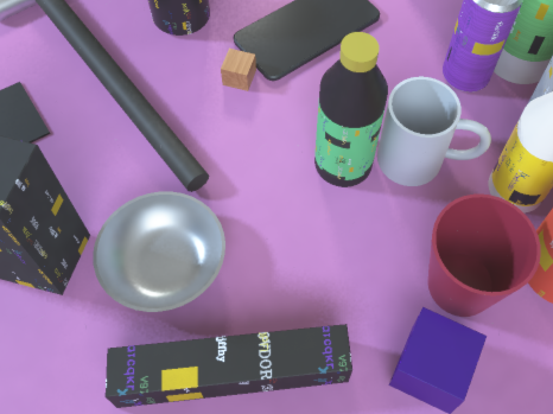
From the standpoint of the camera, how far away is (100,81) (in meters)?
0.72

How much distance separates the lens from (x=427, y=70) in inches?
29.37

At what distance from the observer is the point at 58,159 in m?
0.70

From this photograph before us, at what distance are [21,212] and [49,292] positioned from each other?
5.31 inches

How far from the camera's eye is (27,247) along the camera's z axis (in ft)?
1.81

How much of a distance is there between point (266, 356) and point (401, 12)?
1.405 ft

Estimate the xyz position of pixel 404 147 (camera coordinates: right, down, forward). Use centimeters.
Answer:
(11.5, -5.4, 62.7)

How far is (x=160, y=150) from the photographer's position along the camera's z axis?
2.235 ft

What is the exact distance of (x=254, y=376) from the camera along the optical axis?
22.14 inches

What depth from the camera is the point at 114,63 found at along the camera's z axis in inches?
28.55

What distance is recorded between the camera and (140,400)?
58.2 cm

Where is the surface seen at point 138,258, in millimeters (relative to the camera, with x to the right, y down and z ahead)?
(-122, 45, 652)

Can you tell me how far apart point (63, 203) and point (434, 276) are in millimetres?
309
